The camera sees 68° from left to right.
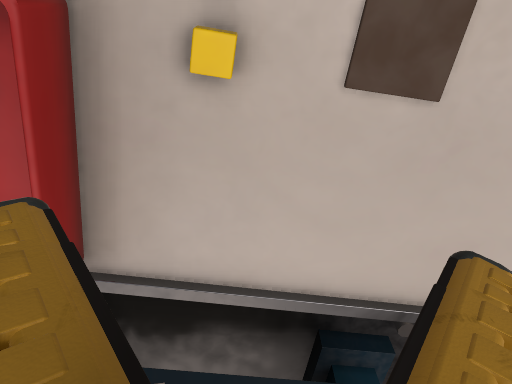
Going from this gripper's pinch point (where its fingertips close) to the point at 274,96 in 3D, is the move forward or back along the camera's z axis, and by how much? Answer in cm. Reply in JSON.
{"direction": "forward", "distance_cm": 22.8}

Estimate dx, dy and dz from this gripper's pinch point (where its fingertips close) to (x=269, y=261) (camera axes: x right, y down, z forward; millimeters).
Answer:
(16, 56, 313)

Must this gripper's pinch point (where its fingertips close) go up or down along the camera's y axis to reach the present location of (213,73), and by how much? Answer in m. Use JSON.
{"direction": "up", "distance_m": 0.120}

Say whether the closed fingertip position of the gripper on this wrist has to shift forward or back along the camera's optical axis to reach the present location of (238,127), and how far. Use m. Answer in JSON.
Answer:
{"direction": "forward", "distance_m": 0.241}

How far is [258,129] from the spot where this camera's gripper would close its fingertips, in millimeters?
255

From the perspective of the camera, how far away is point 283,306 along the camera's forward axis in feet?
1.45

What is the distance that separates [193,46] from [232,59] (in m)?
0.03

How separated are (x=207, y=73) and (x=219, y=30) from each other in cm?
3.5

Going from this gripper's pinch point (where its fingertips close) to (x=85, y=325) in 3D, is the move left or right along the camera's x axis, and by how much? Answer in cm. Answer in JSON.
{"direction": "left", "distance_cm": 2.9}

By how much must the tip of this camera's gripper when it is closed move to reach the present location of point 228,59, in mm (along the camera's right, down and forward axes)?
(-21, -130, 190)

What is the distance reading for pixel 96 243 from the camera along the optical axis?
41.3cm

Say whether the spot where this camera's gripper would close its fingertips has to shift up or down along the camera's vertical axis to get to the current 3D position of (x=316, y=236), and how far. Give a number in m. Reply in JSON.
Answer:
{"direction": "down", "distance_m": 0.026}

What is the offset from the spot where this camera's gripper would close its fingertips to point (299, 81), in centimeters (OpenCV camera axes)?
(4.0, -12.1, 22.2)

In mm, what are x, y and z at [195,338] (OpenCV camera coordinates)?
(-248, 601, 1560)

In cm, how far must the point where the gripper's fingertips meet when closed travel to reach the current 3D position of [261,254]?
31.2

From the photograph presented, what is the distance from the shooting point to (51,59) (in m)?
0.29

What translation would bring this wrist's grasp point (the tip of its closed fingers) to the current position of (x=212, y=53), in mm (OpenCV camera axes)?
(-34, -133, 187)

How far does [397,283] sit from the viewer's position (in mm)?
449

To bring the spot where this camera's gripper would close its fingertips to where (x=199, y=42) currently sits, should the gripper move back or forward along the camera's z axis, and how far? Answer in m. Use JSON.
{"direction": "forward", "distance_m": 0.183}
